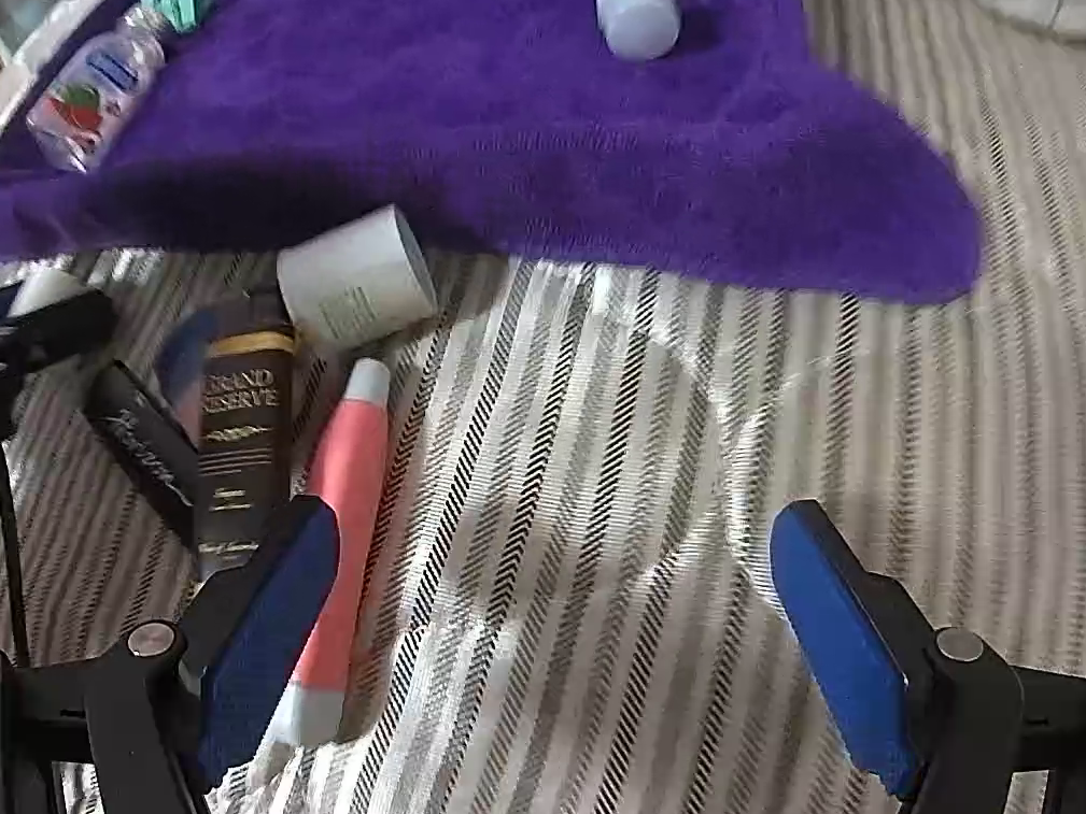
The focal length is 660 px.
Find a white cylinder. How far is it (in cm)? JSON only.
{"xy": [358, 282], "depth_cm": 14.6}
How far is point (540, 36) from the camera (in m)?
0.21
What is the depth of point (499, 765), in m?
0.11
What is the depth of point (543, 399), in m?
0.15
